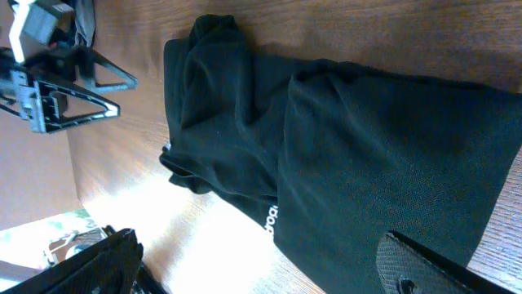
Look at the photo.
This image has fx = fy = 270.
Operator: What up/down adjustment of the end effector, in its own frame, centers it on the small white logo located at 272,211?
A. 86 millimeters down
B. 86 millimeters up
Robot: A
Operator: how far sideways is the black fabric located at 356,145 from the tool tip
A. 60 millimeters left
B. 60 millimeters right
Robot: B
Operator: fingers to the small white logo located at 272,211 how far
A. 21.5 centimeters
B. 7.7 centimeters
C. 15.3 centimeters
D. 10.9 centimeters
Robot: C
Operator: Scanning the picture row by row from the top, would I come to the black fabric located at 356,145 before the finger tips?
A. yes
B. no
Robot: A
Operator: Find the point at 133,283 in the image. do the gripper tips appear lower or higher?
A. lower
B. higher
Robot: B
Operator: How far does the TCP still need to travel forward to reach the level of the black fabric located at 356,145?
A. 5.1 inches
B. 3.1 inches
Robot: B
